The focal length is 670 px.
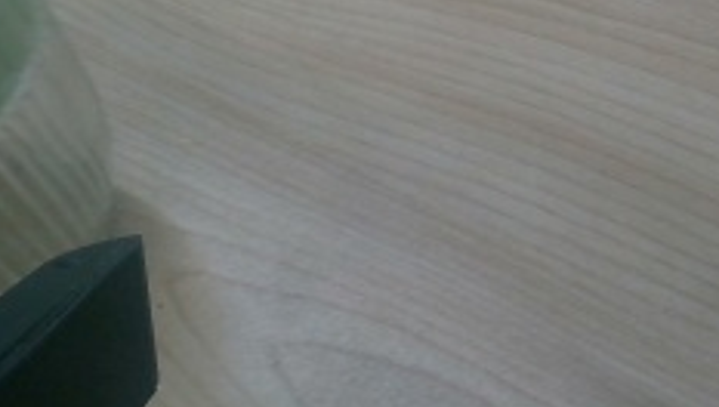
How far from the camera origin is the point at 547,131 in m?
0.157

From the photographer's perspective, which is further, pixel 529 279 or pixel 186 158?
pixel 186 158

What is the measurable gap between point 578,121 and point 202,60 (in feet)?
0.324

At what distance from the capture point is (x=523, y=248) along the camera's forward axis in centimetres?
14.0

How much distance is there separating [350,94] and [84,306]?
0.106m

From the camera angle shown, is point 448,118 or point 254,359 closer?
point 254,359

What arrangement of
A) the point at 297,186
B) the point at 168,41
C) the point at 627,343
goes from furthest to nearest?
the point at 168,41 > the point at 297,186 > the point at 627,343

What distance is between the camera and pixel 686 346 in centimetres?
12.4

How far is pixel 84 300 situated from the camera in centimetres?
7.5

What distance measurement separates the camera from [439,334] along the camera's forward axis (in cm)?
13.1

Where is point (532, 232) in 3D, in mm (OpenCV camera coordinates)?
(37, 6, 142)

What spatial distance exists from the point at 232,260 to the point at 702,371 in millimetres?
96

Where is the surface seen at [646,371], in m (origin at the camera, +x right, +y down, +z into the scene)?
(0.054, 0.032, 0.122)

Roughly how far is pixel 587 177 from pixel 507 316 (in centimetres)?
4.0

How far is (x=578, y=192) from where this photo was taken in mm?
146

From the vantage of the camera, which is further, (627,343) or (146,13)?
(146,13)

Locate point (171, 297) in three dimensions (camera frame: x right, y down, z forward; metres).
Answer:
(-0.039, 0.020, 0.142)

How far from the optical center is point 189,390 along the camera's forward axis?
0.426 feet

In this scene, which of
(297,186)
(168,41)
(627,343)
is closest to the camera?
(627,343)

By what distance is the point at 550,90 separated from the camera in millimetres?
164

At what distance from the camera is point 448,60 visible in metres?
0.173

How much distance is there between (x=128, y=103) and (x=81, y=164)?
0.208ft
